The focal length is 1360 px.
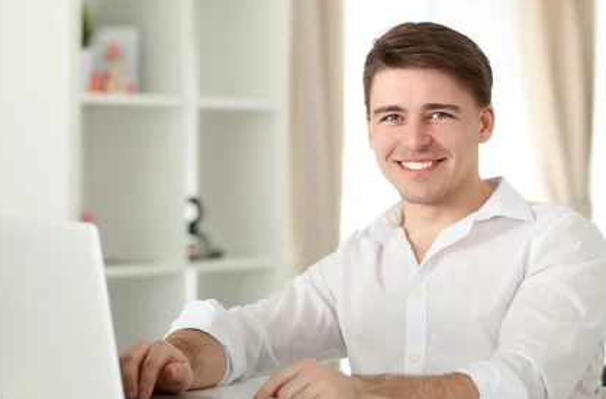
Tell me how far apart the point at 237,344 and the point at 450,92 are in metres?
0.60

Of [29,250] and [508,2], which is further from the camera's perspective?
[508,2]

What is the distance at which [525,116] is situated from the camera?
5.80 metres

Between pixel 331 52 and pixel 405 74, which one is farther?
pixel 331 52

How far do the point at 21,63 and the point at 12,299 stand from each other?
2.18 m

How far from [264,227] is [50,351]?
8.72ft

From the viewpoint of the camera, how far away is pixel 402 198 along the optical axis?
2616 millimetres

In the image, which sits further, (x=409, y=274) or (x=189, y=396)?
(x=409, y=274)

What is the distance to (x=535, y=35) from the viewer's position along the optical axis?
5.78 m

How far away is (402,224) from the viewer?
2.65 metres

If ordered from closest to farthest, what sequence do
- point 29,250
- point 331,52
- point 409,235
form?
1. point 29,250
2. point 409,235
3. point 331,52

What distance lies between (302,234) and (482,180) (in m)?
2.30

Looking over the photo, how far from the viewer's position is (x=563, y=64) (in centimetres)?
589

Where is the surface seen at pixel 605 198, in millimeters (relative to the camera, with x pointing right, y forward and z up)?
(1358, 6118, 6)

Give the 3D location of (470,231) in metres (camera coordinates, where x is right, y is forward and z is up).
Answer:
(0.31, 2.50, -0.06)

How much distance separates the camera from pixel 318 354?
8.73 feet

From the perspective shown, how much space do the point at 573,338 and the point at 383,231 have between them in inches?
21.4

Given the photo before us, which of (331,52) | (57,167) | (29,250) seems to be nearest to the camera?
(29,250)

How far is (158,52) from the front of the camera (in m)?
4.27

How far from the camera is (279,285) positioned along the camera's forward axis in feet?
14.5

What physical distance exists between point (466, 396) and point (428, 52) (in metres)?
0.71

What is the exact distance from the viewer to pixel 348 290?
263cm

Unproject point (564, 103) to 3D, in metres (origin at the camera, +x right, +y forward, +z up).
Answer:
(1.13, 5.89, 0.41)
